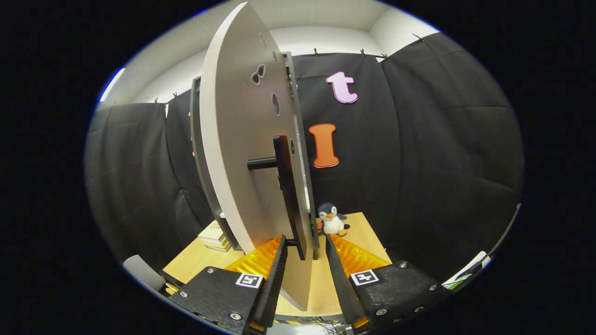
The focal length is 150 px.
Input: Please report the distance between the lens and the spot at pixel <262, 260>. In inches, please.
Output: 3.7 inches
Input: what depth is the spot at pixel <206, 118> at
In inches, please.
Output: 3.5 inches
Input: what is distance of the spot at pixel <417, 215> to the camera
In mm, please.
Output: 741 millimetres
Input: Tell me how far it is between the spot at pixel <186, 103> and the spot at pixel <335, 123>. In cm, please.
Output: 106.9 centimetres
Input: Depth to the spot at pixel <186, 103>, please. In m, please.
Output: 0.750 metres
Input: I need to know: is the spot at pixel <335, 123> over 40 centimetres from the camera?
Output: yep
